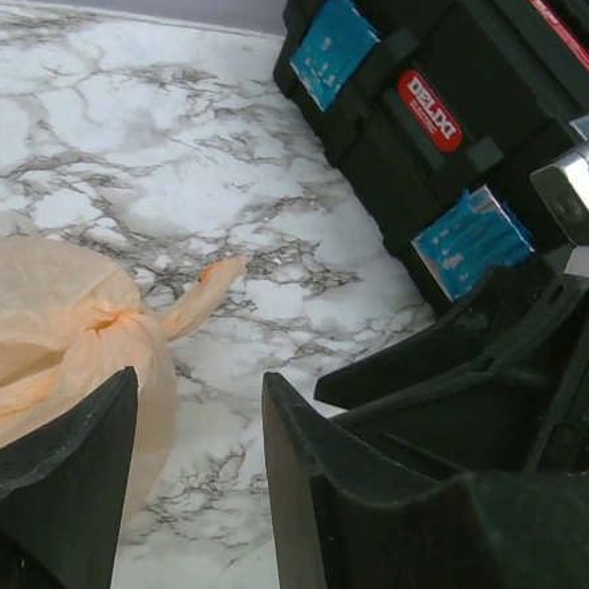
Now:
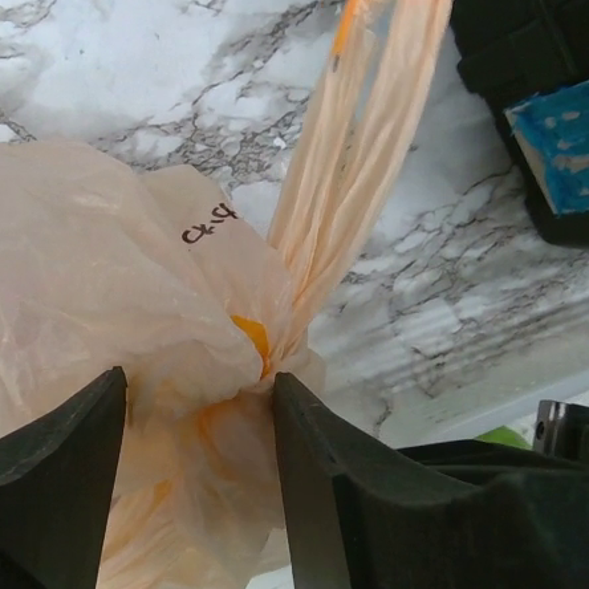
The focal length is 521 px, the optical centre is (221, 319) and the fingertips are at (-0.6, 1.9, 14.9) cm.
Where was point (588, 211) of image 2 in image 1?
[468, 291]
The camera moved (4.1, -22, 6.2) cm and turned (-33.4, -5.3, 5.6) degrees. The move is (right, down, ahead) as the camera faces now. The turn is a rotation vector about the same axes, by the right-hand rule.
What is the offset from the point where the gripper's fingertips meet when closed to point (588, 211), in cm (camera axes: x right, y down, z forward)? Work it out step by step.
Same point in image 1: (468, 291)
Lens distortion: small
Without the rotation = (468, 291) rotated by (33.4, 5.3, -5.6) degrees = (586, -120)
Disparity in y = -120 − 211 = -331 px
Pixels from centre = -120 − 319 = -439 px
Depth = (focal length × move down − pixels from centre × move ahead) ÷ disparity = (521 × (-22) − (-439) × 6.2) ÷ (-331) = (-11462 − (-2721.8)) ÷ (-331) = -8740.2 ÷ (-331) = 26.4 cm
Right of the camera ≈ 18.8 cm
Down from the camera ≈ -5.6 cm
Offset = (right, down, depth) − fingertips = (18.8, -5.6, 26.4) − (-0.6, 1.9, 14.9) = (19.4, -7.5, 11.5) cm
Between the fingers? no
